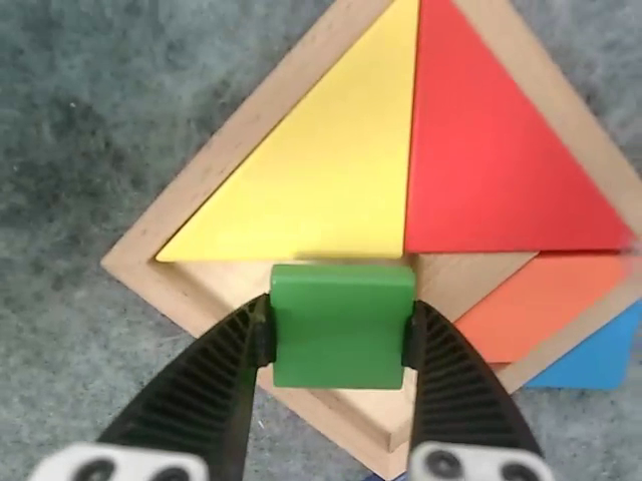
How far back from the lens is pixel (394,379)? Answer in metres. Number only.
0.123
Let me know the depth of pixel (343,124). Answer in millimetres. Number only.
115
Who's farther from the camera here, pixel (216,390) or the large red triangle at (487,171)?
large red triangle at (487,171)
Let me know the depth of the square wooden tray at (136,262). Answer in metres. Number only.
0.129
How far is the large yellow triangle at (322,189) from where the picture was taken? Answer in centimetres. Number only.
12.1
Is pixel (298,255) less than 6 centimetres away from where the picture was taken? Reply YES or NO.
NO
